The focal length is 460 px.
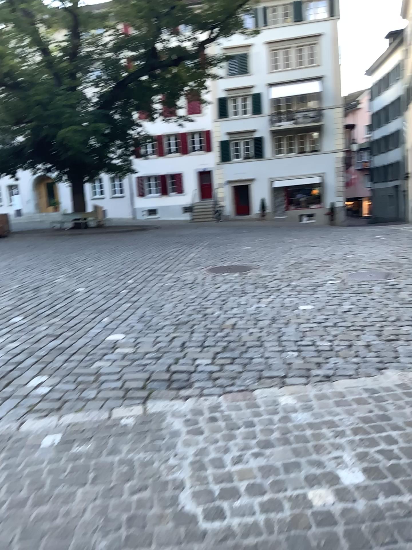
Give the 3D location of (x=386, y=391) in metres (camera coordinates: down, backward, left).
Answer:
(0.77, -2.89, -1.15)

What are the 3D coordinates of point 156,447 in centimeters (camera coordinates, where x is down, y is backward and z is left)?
(93, -237, 25)

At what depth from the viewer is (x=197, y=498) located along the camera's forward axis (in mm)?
1942

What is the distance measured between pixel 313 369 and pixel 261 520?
1.64 metres

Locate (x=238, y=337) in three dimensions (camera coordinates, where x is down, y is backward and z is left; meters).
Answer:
(0.62, -4.16, -0.30)

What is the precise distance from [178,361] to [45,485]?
166 centimetres

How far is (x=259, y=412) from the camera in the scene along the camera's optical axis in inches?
106

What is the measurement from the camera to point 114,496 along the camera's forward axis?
6.50 ft

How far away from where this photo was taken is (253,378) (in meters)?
3.24

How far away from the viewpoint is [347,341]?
3.87 metres

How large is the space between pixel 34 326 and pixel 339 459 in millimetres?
3539

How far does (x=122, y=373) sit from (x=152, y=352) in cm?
49

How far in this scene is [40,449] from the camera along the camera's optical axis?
2408 mm

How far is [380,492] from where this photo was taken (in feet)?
6.34

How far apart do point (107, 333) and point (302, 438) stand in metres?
2.56

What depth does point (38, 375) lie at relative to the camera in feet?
11.4

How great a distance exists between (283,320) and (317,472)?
256 centimetres

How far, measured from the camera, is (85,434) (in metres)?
2.55
